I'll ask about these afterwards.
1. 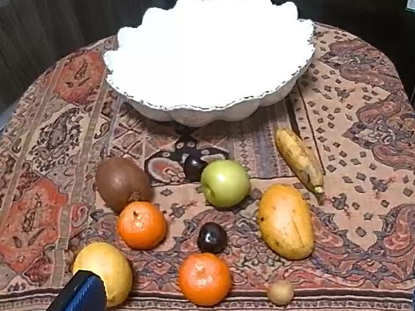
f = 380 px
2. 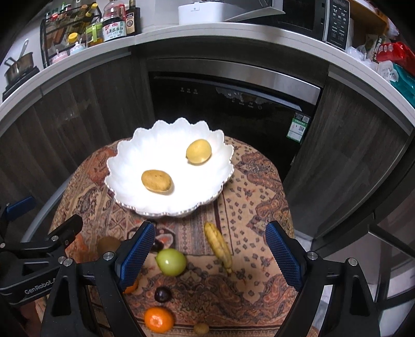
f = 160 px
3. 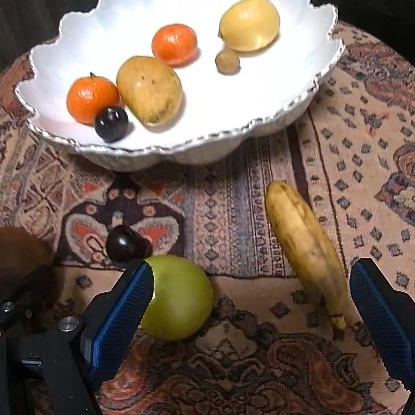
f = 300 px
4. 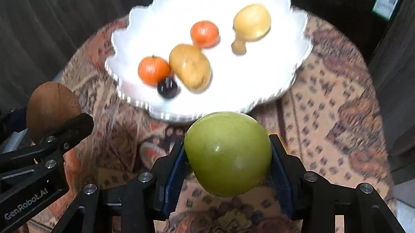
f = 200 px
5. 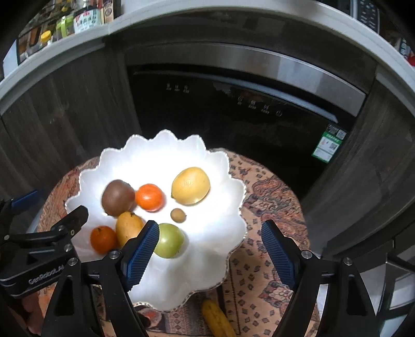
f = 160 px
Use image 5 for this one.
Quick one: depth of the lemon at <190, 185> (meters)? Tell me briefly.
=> About 0.230 metres.
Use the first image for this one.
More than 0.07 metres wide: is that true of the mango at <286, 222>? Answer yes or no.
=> No.
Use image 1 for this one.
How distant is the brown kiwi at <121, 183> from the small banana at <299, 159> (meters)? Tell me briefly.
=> About 0.183 metres apart.
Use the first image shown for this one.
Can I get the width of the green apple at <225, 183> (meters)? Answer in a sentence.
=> It's about 0.049 metres across.
